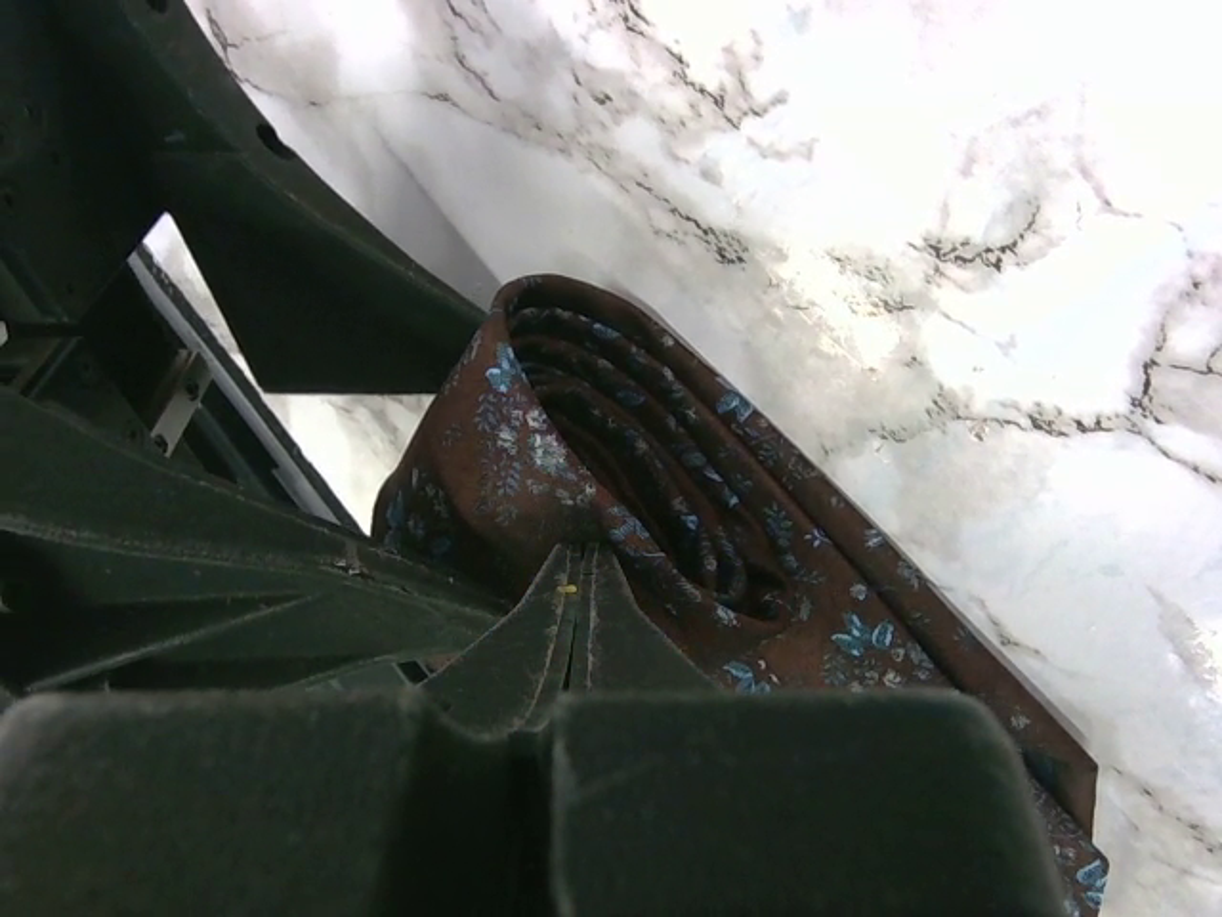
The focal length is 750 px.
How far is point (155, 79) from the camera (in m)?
0.140
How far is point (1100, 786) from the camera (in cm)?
15.2
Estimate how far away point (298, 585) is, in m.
0.124
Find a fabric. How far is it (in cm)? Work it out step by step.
Position in the image: (579, 428)
Opposite edges: (444, 390), (1055, 718)
Apparent size = √((1055 - 444)² + (718 - 390)²) = 693 px
Real size ≈ 14.0 cm
Distance = focal length · real size / apparent size = 750 · 14.0 / 693 = 15.2 cm
